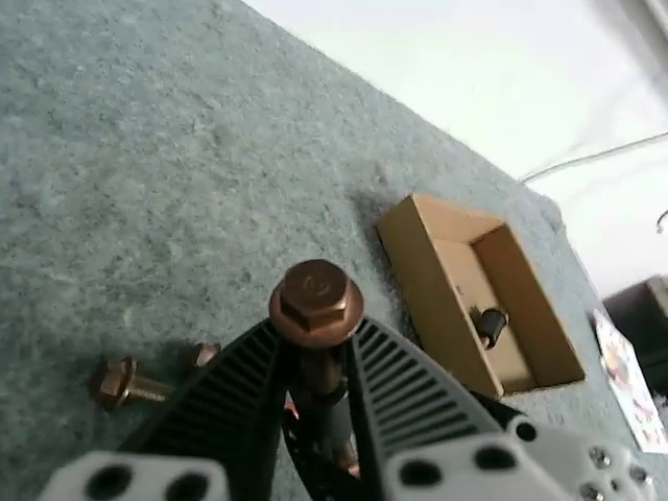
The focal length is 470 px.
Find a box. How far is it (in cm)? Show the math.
Location: (457, 260)
Opposite edges: (421, 194), (520, 392)
Apparent size = sqrt((520 - 421)^2 + (392 - 194)^2) = 221 px
True size: about 17.6 cm
Distance from the camera = focal length * true size / apparent size = 470 * 17.6 / 221 = 37.4 cm
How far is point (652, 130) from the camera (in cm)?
66.9
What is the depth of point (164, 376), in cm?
19.4
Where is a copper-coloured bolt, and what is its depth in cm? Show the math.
Location: (316, 303)
Opposite edges: (292, 341), (342, 270)
Apparent size = sqrt((342 - 292)^2 + (341 - 270)^2) = 87 px
True size: about 2.0 cm
Distance from the camera = focal length * true size / apparent size = 470 * 2.0 / 87 = 10.8 cm
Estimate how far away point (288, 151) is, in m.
0.333
